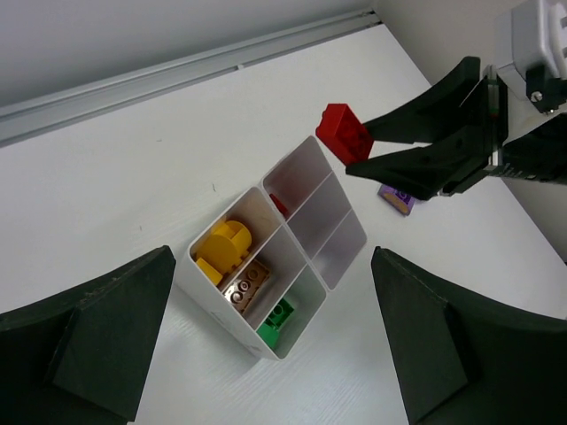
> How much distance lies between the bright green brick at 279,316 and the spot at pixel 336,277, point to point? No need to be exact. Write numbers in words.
nine centimetres
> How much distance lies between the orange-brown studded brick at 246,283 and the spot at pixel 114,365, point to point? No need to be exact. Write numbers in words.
thirty-one centimetres
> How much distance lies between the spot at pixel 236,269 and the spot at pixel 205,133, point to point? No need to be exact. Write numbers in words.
twenty-two centimetres
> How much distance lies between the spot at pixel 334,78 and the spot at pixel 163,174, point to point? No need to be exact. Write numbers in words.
thirty-seven centimetres
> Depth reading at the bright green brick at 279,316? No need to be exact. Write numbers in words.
forty-one centimetres
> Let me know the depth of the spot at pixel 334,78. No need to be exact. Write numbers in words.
sixty-three centimetres
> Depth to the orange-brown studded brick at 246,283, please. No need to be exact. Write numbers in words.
forty-one centimetres
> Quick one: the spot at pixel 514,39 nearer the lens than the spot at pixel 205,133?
yes
